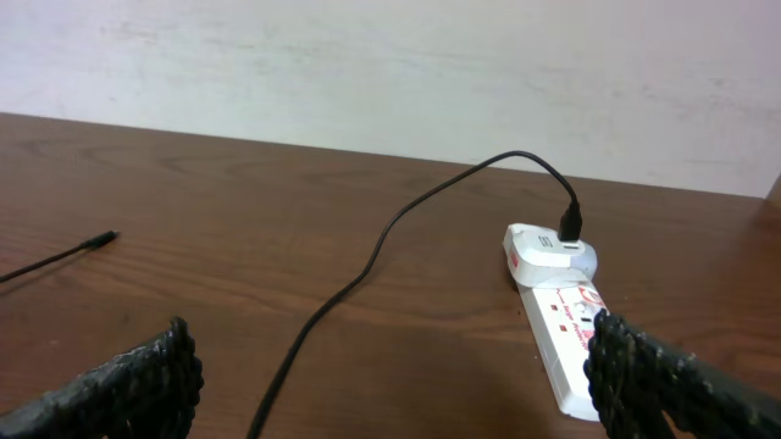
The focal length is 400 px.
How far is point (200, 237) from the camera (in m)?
0.403
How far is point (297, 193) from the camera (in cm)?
49.6
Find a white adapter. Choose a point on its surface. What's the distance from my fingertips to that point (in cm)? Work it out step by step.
Where the fingertips would meet: at (386, 362), depth ≈ 9.5 cm
White adapter: at (552, 264), depth ≈ 32.5 cm
Forward = object depth - fingertip depth = 32.5 - 9.5 = 23.0 cm
Right of the fingertips ≈ 13.6 cm
Down from the fingertips ≈ 0.3 cm
Distance = √(forward² + right² + down²) = √(23.0² + 13.6² + 0.3²) = 26.7 cm
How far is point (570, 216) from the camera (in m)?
0.337
